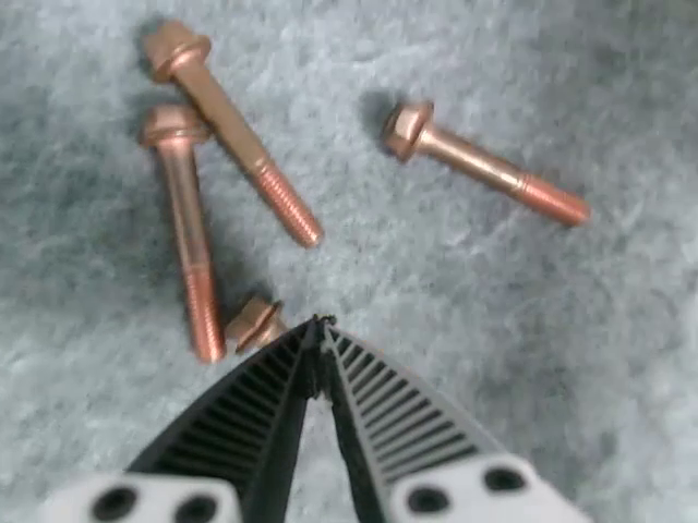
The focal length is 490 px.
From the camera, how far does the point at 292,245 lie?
156 mm

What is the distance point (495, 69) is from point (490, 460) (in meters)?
0.134

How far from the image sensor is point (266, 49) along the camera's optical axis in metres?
0.156

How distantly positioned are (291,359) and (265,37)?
10.3 cm

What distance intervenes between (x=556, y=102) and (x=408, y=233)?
0.070m

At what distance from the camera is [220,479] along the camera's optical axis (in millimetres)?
80

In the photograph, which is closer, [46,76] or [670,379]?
[46,76]

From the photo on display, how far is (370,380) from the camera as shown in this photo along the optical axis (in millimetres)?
106

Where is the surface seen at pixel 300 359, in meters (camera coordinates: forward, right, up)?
(0.115, -0.012, -0.023)

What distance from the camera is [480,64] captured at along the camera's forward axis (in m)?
0.166

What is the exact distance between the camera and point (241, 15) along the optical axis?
0.155 m

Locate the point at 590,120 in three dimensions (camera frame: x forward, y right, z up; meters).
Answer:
(0.172, 0.084, 0.049)

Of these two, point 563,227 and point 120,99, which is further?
point 563,227

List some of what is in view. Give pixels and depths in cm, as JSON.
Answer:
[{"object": "grey tabletop", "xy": [611, 349], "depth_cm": 17.2}]

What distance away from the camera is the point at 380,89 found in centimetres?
16.1

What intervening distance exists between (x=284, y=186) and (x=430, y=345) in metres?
0.070

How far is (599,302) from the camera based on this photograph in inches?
6.75
